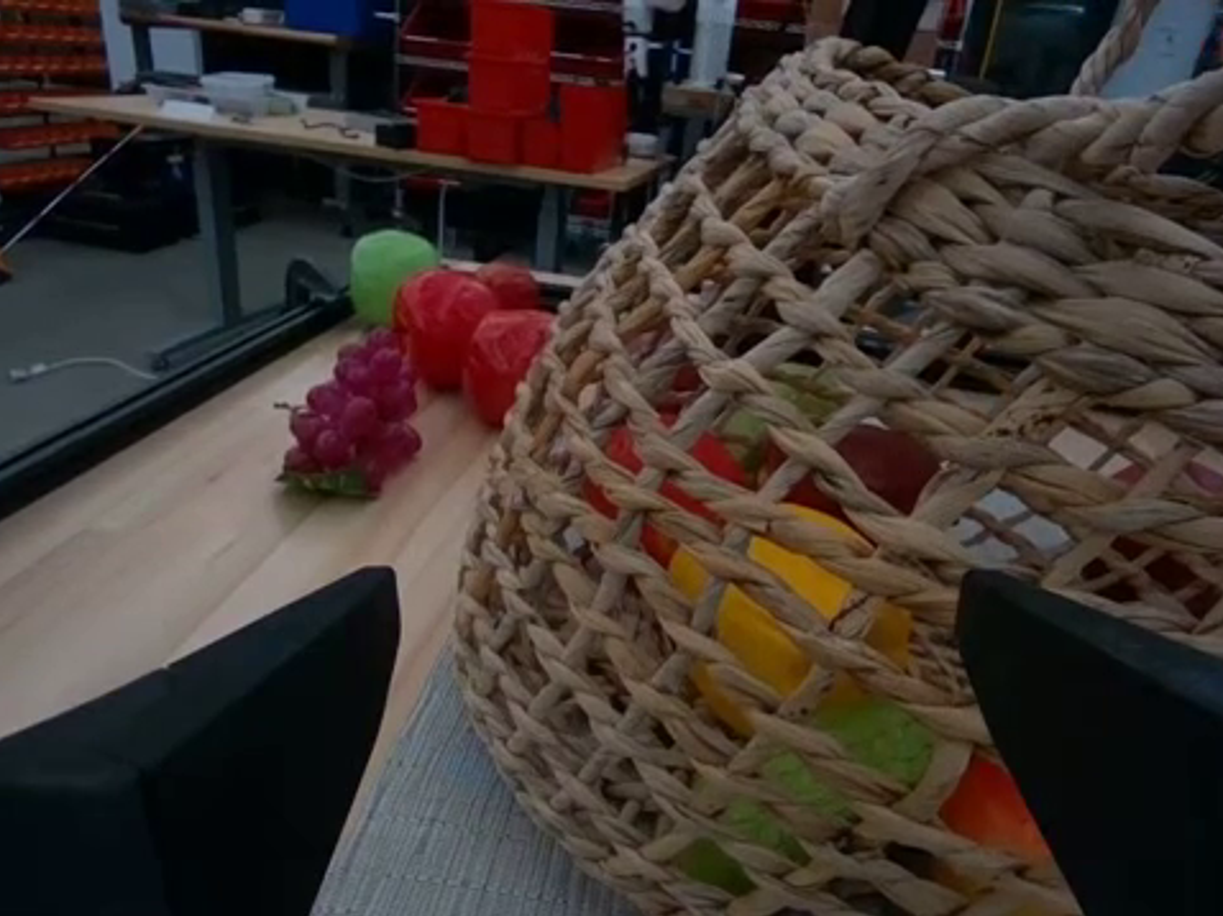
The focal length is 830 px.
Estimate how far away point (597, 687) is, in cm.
19.5
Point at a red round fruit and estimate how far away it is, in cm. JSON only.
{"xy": [512, 333], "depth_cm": 53.2}
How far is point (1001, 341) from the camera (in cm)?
13.8
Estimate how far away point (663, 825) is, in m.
0.195
